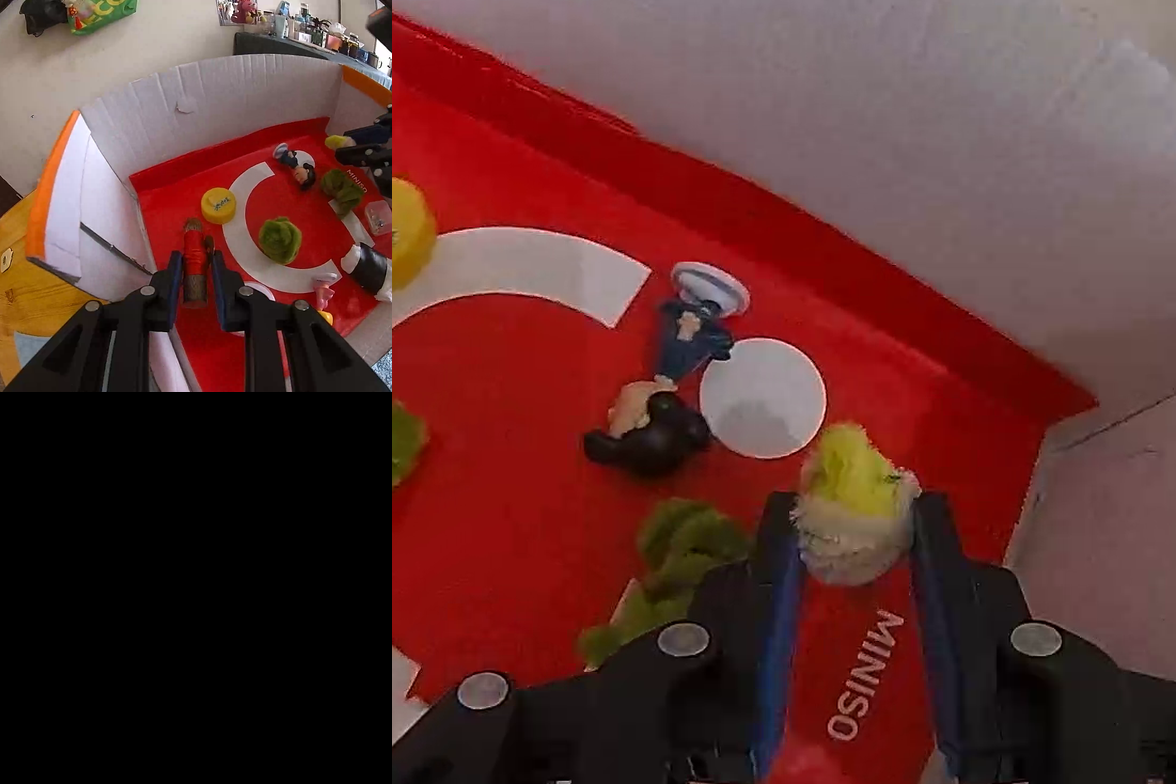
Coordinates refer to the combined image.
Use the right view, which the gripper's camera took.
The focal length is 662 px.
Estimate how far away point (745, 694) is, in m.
0.07
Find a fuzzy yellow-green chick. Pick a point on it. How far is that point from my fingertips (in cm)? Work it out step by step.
Where the fingertips would meet: pixel (856, 527), depth ≈ 12.9 cm
Fuzzy yellow-green chick: pixel (855, 506), depth ≈ 10.9 cm
Ahead = object depth - fingertip depth = 10.9 - 12.9 = -2.0 cm
Right of the fingertips ≈ -0.1 cm
Down from the fingertips ≈ -0.9 cm
Straight-line distance = √(ahead² + right² + down²) = √((-2.0)² + (-0.1)² + (-0.9)²) = 2.2 cm
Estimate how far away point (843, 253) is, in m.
0.16
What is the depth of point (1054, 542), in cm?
15.9
